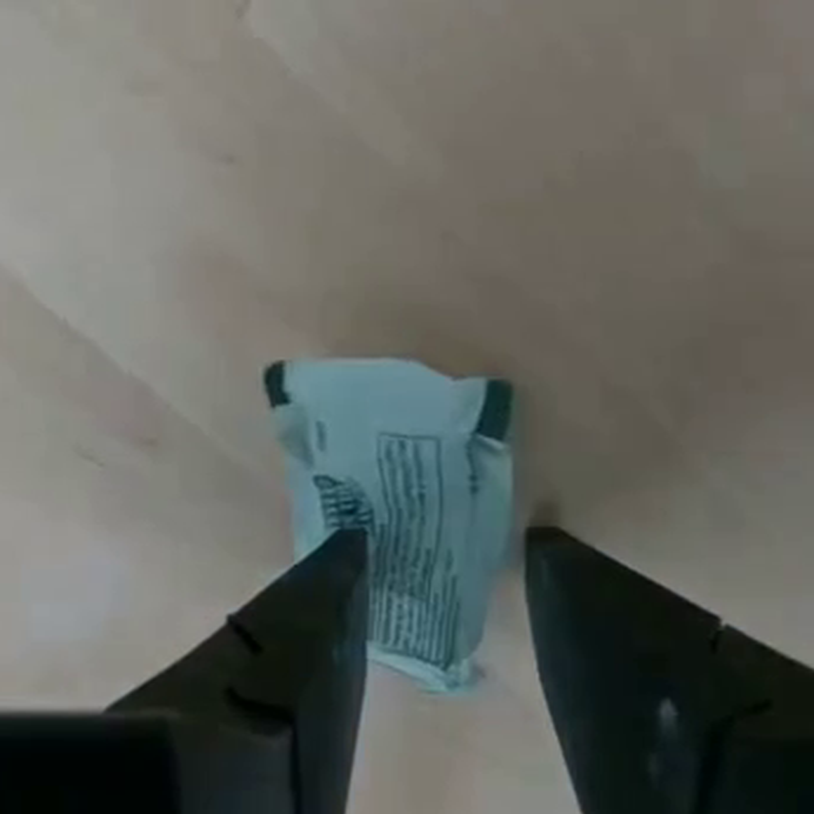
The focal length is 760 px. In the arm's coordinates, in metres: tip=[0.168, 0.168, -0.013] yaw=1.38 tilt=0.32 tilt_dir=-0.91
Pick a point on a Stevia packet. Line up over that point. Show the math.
Stevia packet: pixel (398, 535)
Spot straight below the gripper: (446, 557)
Offset right in the picture ≈ -0.006 m
Offset up in the picture ≈ 0.010 m
Picture right, in the arm's axes = (cos(yaw), sin(yaw)) = (cos(1.38), sin(1.38)) = (0.190, 0.982)
Picture up, in the arm's axes = (-sin(yaw), cos(yaw)) = (-0.982, 0.190)
Move = offset right · picture right + offset up · picture up = -0.006 · (0.190, 0.982) + 0.010 · (-0.982, 0.190) = (-0.011, -0.004) m
Target = tip + move = (0.168, 0.168) + (-0.011, -0.004) = (0.157, 0.164) m
Length of the move = √((-0.011)² + (-0.004)²) = 0.012 m
Already lined up (within 0.02 m)? 0.012 < 0.02, so yes
